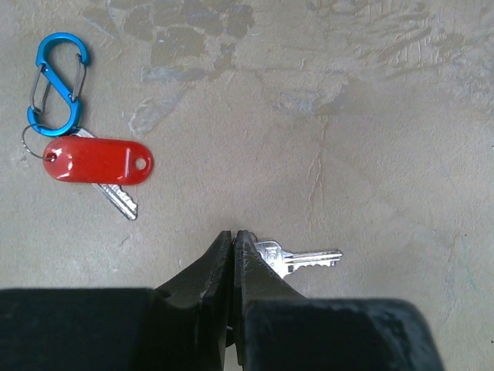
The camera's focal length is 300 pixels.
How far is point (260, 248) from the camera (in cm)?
15.6
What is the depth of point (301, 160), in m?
0.162
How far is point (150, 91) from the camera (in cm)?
15.3
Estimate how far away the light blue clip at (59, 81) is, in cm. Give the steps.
True size: about 5.1 cm
Opposite edges: (50, 136), (67, 33)
Size in the image = sqrt((67 - 50)^2 + (136 - 33)^2) = 104 px
Depth = focal length * true size / size in the image = 300 * 5.1 / 104 = 14.7 cm
